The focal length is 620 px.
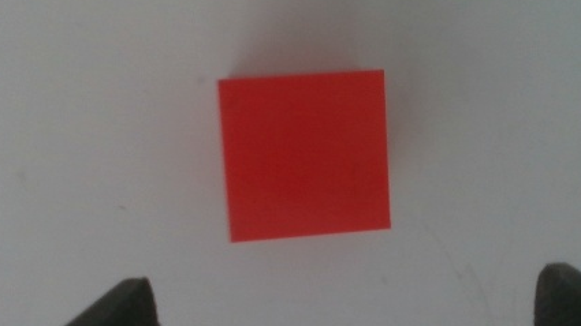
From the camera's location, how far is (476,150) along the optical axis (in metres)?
0.23

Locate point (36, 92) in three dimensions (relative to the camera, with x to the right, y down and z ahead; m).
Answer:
(-0.089, -0.025, 0.226)

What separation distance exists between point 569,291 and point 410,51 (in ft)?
0.48

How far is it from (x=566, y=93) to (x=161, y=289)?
173 millimetres

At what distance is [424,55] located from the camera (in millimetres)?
231

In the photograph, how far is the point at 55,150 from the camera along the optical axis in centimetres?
22.9

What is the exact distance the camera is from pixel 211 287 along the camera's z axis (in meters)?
0.24

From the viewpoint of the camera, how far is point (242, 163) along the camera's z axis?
18.1cm

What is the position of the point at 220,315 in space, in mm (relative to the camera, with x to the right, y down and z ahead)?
(-26, 58, 239)

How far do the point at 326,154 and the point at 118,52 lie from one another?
0.09 meters

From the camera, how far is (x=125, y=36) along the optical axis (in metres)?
0.23

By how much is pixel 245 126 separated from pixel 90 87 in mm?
76

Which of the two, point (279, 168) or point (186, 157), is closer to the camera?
point (279, 168)

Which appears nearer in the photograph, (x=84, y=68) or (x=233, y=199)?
(x=233, y=199)

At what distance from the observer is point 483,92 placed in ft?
0.77

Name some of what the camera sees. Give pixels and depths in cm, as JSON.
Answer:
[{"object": "red cube", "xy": [304, 153], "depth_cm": 18.0}]

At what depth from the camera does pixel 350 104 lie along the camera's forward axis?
17.9cm
